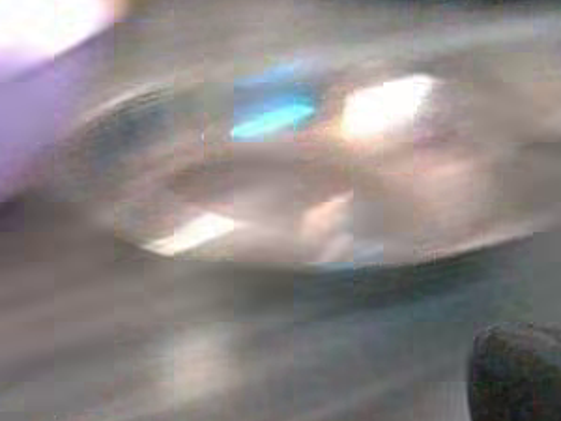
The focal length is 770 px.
Depth to the spot at x=326, y=141, please. In inches, please. Return JSON.
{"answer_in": 12}
Distance of the spot at x=4, y=139 from the lens in inches? Return JSON.
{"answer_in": 9}
In this photo, does the spot at x=292, y=165 lie less than 8 in from the point the shot was taken from? Return JSON.
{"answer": false}
What's the distance to the spot at x=477, y=116 from the camera position in inches? Return JSON.
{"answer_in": 15}
what depth is the spot at x=509, y=161 at
In inches, please. Return JSON.
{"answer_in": 13}
Tell me: the spot at x=57, y=274 or the spot at x=21, y=410, which is nearer the camera? Return JSON.
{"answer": "spot at x=21, y=410"}
